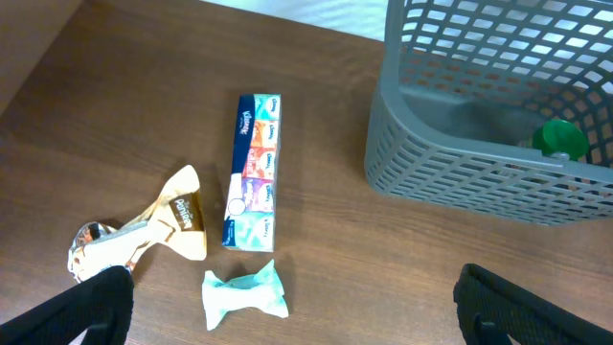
[request] How much further along its pointing direction must the tool tip go to reach the level of the tissue pack at pixel (x=250, y=206)?
A) 65.9cm B) 263.7cm C) 33.0cm D) 131.9cm
[reply] C
[request] What lateral offset do the fingertips have to make up to be aligned with the tissue pack at pixel (x=250, y=206)?
A) left: 8.6cm B) right: 8.6cm
[reply] A
